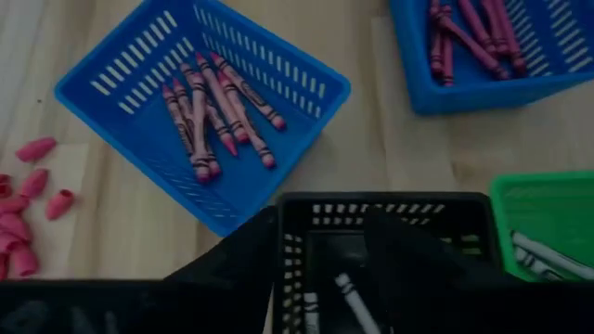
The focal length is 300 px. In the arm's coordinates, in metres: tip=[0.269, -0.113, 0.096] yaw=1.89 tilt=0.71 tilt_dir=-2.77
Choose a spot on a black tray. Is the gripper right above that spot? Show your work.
Black tray: pixel (334, 249)
Spot straight below the gripper: (320, 250)
Gap right in the picture ≈ 0.009 m
Gap up in the picture ≈ 0.001 m
Picture right, in the arm's axes = (cos(yaw), sin(yaw)) = (cos(1.89), sin(1.89)) = (-0.314, 0.949)
Picture up, in the arm's axes = (-sin(yaw), cos(yaw)) = (-0.949, -0.314)
Move = gap right × picture right + gap up × picture up = 0.009 × (-0.314, 0.949) + 0.001 × (-0.949, -0.314) = (-0.004, 0.008) m
Target = tip + move = (0.269, -0.113) + (-0.004, 0.008) = (0.265, -0.105) m
Length of the move = √((-0.004)² + 0.008²) = 0.009 m
Lined up (within 0.02 m)? 0.009 < 0.02, so yes
